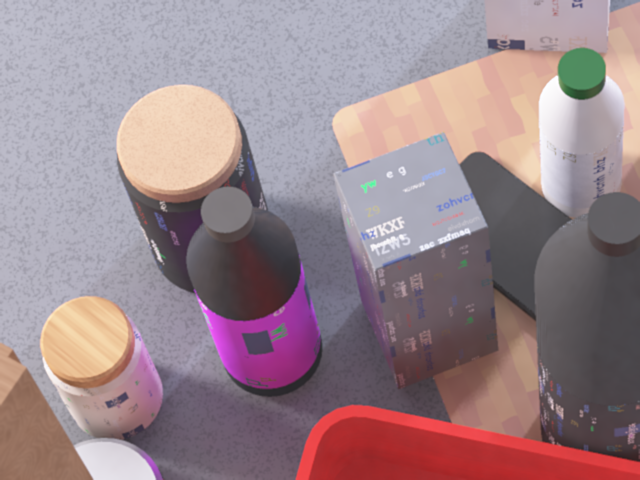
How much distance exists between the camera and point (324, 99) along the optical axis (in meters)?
1.541

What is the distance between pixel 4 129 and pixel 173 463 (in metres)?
0.288

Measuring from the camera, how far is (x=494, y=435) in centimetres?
133.2

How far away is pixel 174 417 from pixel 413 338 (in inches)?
7.12

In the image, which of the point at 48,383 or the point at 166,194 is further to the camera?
the point at 48,383

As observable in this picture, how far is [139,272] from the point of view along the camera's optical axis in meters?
1.498

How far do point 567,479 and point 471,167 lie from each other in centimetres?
24.8

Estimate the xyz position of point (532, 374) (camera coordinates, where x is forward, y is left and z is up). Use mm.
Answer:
(1434, -140, -88)

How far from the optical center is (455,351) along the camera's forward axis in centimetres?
141.8

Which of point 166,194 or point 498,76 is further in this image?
point 498,76

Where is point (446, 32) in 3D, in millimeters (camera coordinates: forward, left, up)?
(1554, -90, 148)

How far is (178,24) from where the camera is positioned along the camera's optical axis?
158.1 cm

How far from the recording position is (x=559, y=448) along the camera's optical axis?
132.4 centimetres

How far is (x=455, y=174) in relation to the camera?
4.236ft

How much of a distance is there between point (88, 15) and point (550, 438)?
1.581 ft

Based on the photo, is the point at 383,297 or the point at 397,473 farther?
the point at 397,473

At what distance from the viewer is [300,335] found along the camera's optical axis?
138.9 cm
